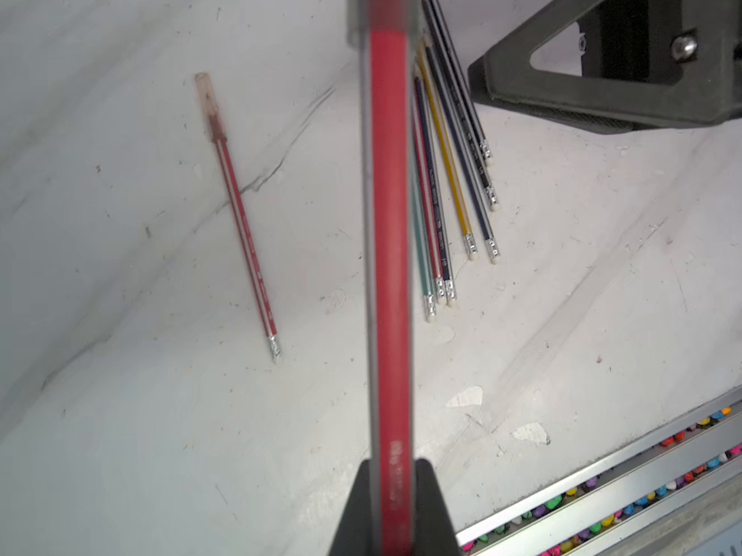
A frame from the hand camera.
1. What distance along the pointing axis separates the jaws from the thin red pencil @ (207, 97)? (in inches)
around 9.2 in
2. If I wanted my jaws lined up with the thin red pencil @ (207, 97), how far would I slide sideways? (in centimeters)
left: 13.8 cm
